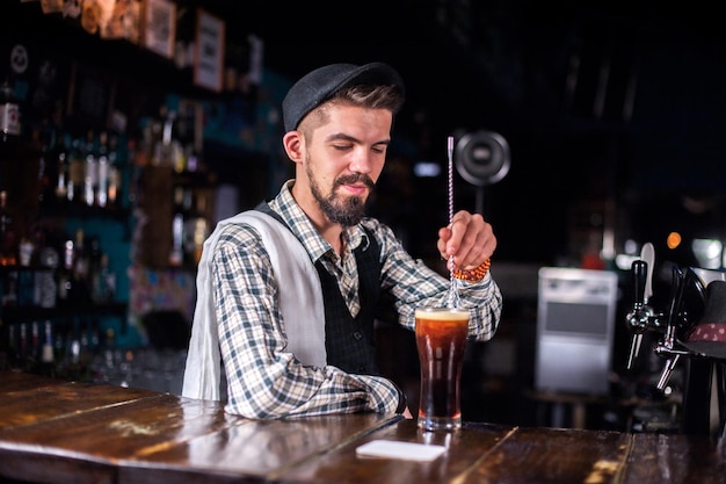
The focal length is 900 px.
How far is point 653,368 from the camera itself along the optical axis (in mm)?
4594

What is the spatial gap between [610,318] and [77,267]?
3.88 meters

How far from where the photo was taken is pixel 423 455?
1.50 meters

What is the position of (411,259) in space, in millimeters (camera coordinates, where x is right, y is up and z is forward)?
(137, -50, 2555)

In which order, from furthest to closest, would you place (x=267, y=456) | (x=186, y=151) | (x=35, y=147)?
(x=186, y=151)
(x=35, y=147)
(x=267, y=456)

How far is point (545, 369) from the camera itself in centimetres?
659

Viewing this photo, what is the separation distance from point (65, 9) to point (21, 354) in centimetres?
146

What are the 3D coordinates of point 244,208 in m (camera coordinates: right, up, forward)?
(-0.91, 0.26, 6.86)

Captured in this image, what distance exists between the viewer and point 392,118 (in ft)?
7.28

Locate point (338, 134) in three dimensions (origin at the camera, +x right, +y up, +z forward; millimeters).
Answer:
(-58, 253, 2105)

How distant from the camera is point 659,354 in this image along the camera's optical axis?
2145mm

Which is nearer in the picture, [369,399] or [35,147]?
[369,399]

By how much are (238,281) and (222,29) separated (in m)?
3.46

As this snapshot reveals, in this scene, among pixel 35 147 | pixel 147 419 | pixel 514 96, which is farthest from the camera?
pixel 514 96

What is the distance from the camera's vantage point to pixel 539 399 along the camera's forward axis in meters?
6.47

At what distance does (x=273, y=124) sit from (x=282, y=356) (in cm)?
546

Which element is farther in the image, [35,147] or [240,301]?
[35,147]

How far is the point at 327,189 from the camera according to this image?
2.15m

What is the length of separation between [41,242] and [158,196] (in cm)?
116

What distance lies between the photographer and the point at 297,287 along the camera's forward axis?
2102 millimetres

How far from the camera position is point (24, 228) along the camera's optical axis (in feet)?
12.2

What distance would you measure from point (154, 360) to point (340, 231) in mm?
2363

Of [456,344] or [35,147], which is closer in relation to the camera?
[456,344]
